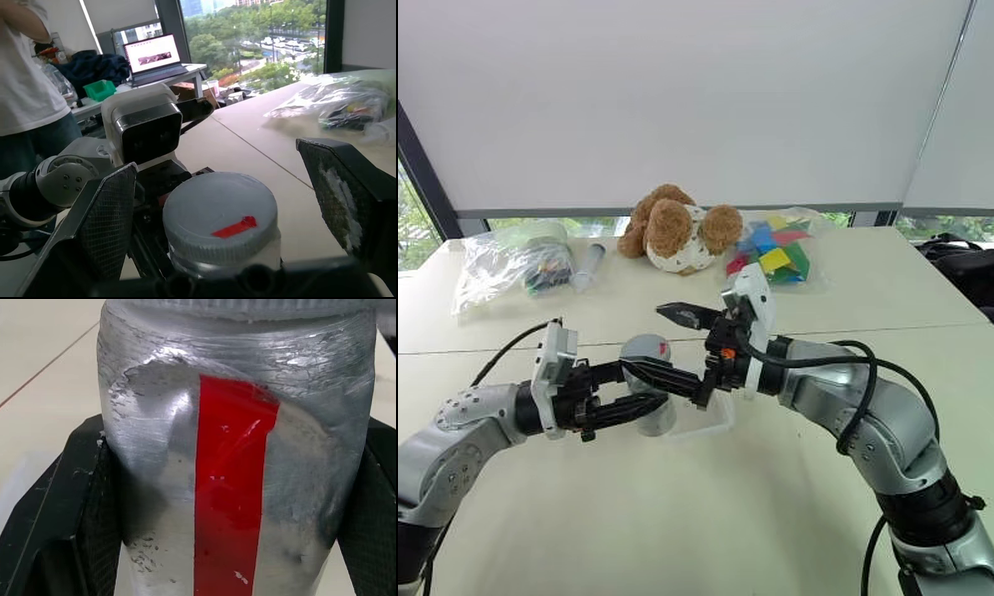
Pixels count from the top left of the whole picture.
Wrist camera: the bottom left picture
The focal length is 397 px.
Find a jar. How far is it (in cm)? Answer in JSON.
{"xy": [229, 487], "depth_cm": 6.3}
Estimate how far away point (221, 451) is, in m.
0.06
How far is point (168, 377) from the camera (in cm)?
6.0
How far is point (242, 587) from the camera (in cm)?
7.2
